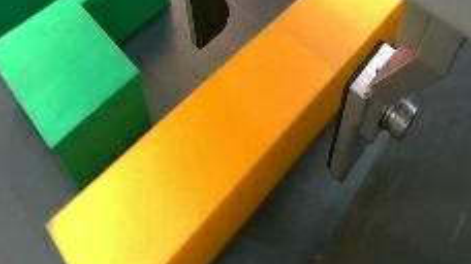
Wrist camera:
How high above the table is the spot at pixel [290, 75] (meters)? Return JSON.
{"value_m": 0.037}
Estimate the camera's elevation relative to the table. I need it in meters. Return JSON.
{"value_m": 0.143}
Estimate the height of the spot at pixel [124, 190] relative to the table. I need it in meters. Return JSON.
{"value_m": 0.037}
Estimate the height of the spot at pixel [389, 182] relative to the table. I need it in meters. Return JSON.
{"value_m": 0.020}
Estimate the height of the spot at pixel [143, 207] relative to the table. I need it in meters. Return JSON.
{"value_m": 0.036}
